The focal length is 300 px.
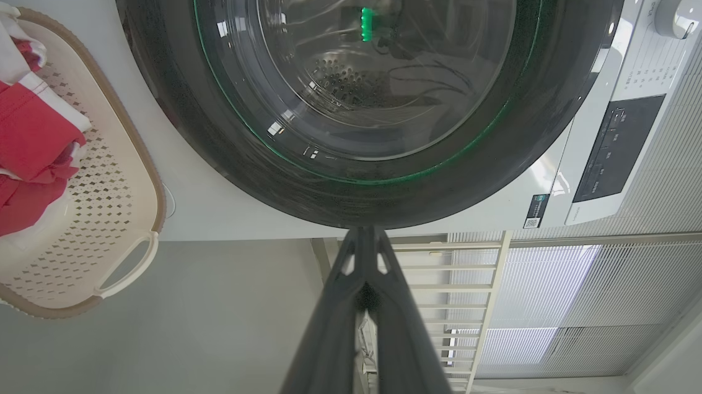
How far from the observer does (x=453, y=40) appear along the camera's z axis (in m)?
0.37

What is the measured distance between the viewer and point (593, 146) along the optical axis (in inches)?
15.31

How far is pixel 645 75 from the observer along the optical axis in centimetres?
33.4

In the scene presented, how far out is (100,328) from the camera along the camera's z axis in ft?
1.67

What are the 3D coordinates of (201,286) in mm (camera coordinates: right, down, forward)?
(-396, 239, 800)

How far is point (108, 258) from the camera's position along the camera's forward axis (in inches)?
18.21

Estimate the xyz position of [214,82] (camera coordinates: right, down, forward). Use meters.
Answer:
(-0.171, -0.145, 0.385)

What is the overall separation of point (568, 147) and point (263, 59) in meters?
0.43

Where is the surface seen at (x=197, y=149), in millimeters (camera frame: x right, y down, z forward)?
(-209, -65, 419)

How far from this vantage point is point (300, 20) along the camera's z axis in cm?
37.6

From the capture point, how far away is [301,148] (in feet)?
1.46

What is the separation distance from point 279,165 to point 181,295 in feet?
1.64

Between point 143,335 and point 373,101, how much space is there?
64.1 centimetres

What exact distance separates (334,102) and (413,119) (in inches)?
4.61

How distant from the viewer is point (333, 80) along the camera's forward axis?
1.398 ft

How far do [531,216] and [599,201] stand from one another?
4.12 inches

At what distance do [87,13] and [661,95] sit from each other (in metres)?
0.74

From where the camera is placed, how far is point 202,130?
0.41 m
